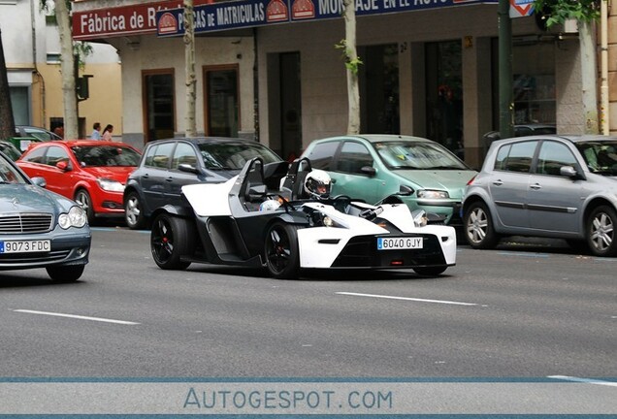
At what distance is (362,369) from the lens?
930 cm

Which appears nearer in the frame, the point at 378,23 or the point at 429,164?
the point at 429,164

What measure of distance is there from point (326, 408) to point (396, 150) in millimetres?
14513

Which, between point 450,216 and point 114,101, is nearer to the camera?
point 450,216

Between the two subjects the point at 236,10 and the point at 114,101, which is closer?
the point at 236,10

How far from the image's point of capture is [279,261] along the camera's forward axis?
1537 centimetres

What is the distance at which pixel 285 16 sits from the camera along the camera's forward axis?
32.4 metres

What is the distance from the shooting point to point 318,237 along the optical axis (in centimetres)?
1491

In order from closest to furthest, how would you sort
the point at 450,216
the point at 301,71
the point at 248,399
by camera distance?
the point at 248,399, the point at 450,216, the point at 301,71

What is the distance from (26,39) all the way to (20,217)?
47436 mm

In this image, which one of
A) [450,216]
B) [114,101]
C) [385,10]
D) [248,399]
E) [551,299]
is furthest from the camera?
[114,101]

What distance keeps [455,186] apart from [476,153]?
10.2 m

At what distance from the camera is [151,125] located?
41.7 m

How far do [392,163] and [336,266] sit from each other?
7.00 meters

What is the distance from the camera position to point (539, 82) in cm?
2997

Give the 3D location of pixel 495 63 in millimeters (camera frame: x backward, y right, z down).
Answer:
(-31172, 3888, -3040)

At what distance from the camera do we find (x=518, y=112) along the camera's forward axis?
30.4 metres

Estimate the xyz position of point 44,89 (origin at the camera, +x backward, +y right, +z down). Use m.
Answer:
(-61.62, -10.88, -4.93)

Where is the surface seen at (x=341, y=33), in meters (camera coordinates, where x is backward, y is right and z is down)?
(-34.56, 0.77, -4.06)

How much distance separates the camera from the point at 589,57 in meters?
23.4

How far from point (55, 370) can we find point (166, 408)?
161 centimetres

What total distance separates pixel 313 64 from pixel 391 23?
3218 mm

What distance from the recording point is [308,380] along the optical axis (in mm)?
8859
